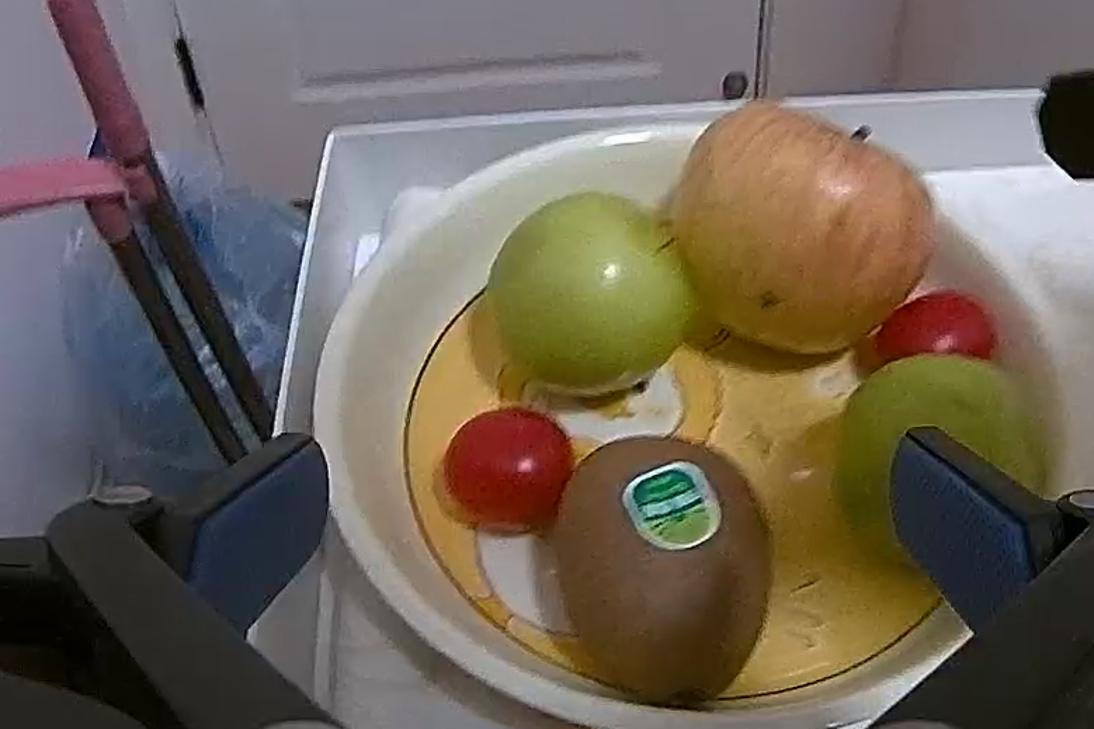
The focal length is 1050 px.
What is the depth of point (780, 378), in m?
0.30
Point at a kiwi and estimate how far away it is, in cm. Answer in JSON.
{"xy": [660, 579], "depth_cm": 21.4}
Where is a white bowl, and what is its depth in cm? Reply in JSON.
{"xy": [372, 361], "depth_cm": 28.0}
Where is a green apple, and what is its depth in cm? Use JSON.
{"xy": [590, 291], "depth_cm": 26.9}
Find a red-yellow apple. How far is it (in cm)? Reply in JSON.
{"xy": [801, 228], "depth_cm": 26.2}
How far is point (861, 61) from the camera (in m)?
1.42
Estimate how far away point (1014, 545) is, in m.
0.10
